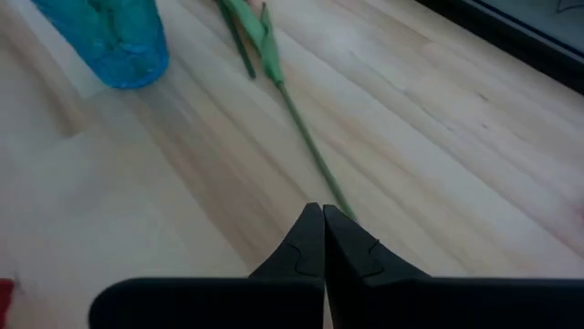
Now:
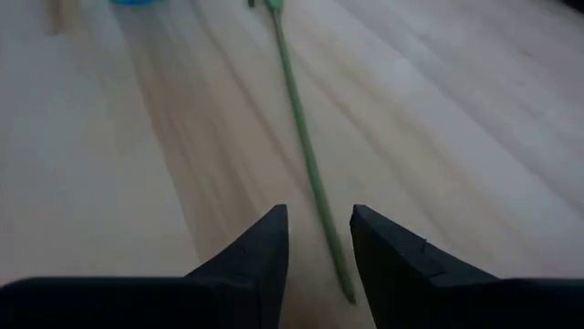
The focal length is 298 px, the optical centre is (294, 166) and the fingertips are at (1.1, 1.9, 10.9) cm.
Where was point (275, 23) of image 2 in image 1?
[283, 95]
